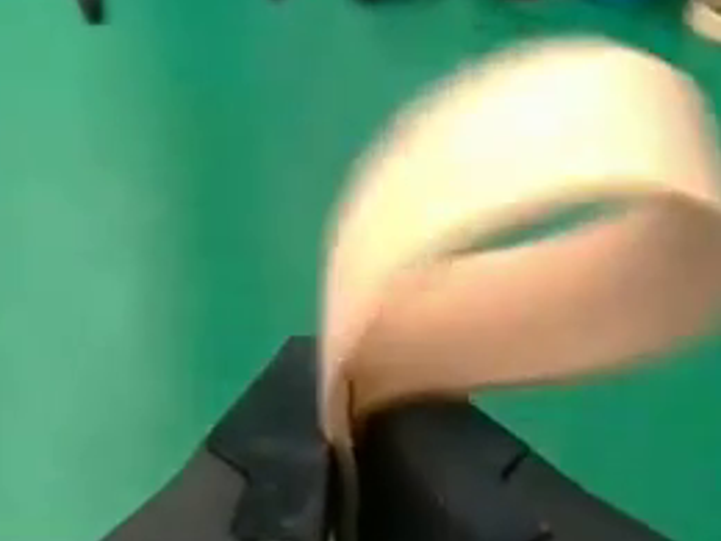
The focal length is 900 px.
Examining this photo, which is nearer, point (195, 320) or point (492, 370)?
point (492, 370)

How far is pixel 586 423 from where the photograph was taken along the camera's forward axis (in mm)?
315

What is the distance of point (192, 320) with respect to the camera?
330 mm

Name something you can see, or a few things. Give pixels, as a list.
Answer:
- band (542,256)

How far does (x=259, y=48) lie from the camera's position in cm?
42.6

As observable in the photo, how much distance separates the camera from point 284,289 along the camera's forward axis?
13.43 inches

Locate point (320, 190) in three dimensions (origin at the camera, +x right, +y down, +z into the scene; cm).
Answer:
(-1.8, -3.4, 37.3)

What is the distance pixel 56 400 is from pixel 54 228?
0.080 meters

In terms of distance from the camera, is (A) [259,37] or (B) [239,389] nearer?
(B) [239,389]

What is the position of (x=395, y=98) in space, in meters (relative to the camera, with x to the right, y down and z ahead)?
(0.015, -0.078, 0.408)

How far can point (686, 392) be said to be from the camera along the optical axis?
1.067 ft

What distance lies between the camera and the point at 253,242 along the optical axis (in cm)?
35.3

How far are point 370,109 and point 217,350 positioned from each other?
0.462 feet

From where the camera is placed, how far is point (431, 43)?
43.2cm

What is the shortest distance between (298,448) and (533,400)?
0.838 ft

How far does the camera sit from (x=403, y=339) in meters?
0.094

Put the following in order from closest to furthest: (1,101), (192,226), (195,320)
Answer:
(195,320)
(192,226)
(1,101)

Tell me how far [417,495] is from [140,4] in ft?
1.357
